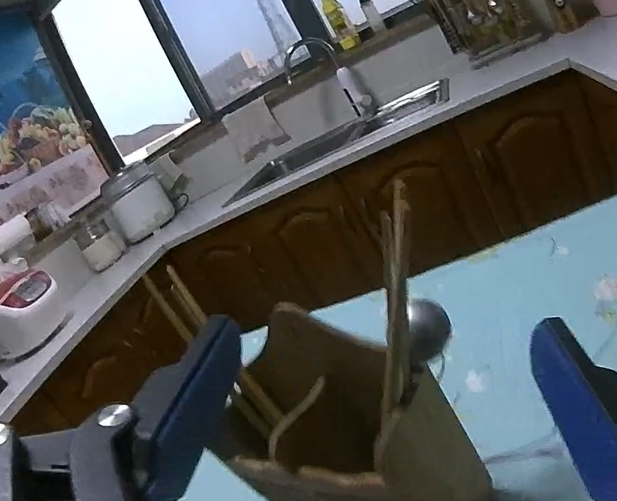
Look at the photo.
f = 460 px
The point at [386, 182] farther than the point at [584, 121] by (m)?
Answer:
0.25
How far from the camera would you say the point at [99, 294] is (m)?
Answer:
1.45
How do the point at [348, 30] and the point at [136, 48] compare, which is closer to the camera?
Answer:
point at [348, 30]
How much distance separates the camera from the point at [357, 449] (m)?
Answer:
0.28
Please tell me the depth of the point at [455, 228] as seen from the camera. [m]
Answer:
1.27
